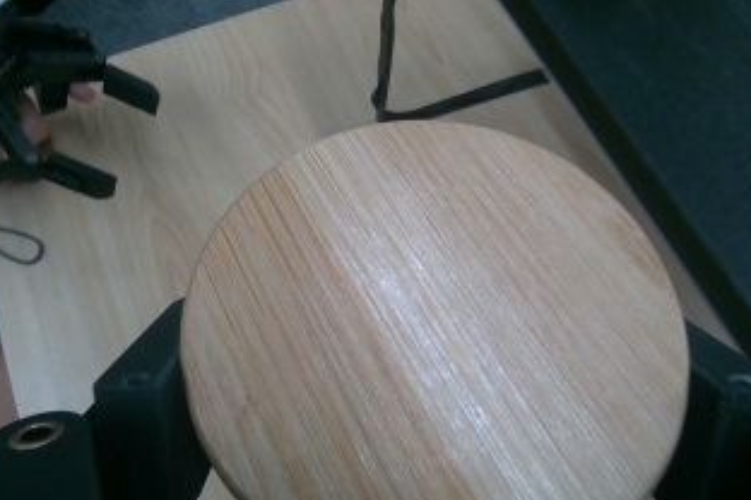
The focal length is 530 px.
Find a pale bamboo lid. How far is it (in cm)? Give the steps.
Position in the image: (434, 344)
Endpoints: (184, 348), (684, 348)
Apparent size = 684 - 184 = 500 px
Actual size ≈ 6.5 cm
Depth = focal length × actual size / apparent size = 530 × 6.5 / 500 = 6.9 cm
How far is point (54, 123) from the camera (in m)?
0.50
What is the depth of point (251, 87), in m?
0.53
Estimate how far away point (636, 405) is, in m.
0.06
